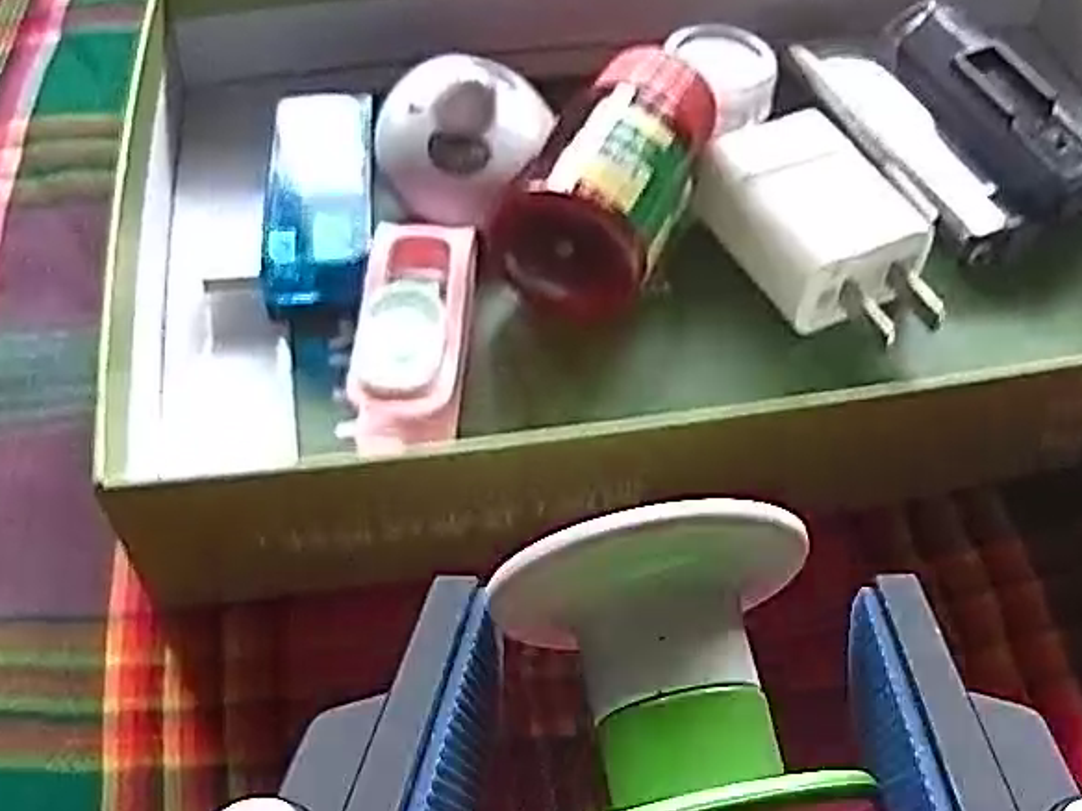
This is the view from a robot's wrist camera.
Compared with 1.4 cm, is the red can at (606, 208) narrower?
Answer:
No
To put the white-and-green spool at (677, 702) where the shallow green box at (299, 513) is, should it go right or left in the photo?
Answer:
Left
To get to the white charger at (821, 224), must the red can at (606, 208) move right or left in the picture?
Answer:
Right
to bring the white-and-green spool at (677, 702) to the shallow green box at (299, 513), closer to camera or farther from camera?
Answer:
Farther
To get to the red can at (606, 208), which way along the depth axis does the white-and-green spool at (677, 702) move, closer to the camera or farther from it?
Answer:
Farther
